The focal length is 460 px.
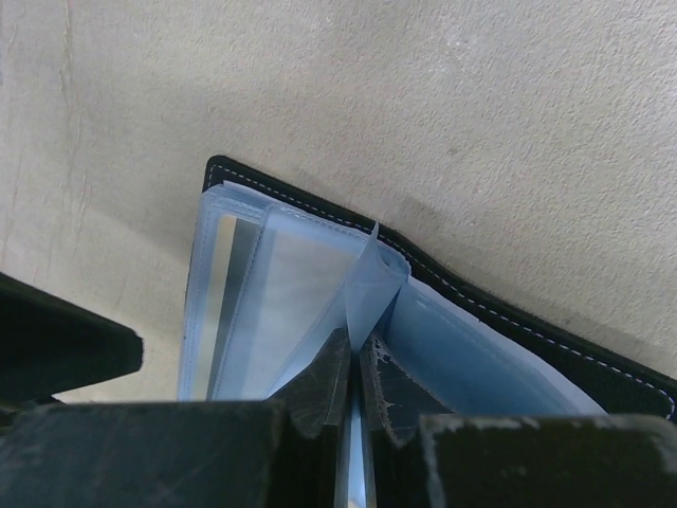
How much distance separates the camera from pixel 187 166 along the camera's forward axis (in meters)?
0.171

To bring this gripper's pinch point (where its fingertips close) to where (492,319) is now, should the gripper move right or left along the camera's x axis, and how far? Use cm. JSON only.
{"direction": "right", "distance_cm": 3.7}

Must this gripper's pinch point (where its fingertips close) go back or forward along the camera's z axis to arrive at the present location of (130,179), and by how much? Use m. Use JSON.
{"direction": "forward", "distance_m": 0.041}

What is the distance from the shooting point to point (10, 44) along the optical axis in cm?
19.9

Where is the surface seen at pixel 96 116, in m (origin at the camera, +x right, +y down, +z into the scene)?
(-0.096, -0.054, 0.187)

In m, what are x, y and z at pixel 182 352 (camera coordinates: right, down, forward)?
(-0.063, 0.040, 0.188)

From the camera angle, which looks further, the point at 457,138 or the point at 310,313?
the point at 310,313

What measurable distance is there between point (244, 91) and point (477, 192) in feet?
0.267

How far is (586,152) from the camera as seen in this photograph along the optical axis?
0.359 ft

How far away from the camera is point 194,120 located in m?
0.164

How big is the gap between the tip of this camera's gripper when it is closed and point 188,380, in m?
0.080

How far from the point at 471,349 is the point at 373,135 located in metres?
0.066

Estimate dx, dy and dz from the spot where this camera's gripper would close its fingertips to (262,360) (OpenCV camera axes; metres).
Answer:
(-0.032, 0.009, 0.015)

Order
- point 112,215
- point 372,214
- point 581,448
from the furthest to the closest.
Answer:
point 112,215
point 372,214
point 581,448

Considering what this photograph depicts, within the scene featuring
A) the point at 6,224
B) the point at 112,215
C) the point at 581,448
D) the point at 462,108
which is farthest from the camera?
the point at 6,224

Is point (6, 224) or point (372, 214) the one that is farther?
point (6, 224)

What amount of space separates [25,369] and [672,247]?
0.173 m

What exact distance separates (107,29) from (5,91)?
7.4 cm

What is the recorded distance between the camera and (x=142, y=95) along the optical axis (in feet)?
0.565

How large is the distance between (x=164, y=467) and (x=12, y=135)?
9.52 inches

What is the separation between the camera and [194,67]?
0.158 metres

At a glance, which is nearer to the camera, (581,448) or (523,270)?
(581,448)

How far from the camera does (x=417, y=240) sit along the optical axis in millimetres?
137

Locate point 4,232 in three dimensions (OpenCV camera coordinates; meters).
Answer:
(-0.173, -0.011, 0.245)

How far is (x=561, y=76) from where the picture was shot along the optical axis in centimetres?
10.7

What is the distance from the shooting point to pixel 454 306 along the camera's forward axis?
126 millimetres
